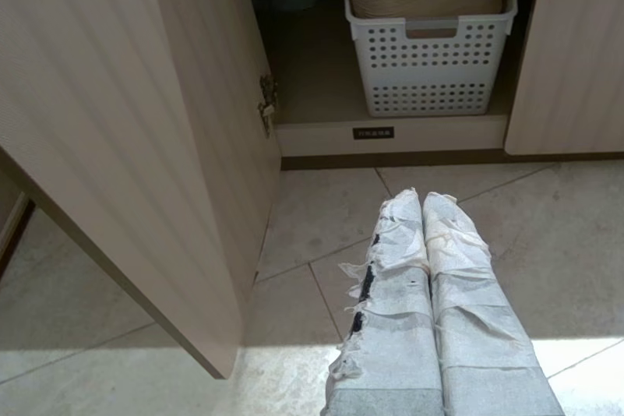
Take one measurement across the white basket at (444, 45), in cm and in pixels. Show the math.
Physical size ~ 23.9 cm
Edges: (358, 60), (507, 35)
Size in the image = sqrt((507 - 358)**2 + (60 - 35)**2) = 151 px
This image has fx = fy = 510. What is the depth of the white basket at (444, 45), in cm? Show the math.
Distance = focal length * physical size / size in the image = 510 * 23.9 / 151 = 80.7 cm
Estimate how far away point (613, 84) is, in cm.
77.2
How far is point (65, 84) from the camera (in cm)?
38.9
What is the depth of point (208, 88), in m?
0.62
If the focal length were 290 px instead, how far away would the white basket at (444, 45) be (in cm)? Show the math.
Distance = focal length * physical size / size in the image = 290 * 23.9 / 151 = 45.9 cm
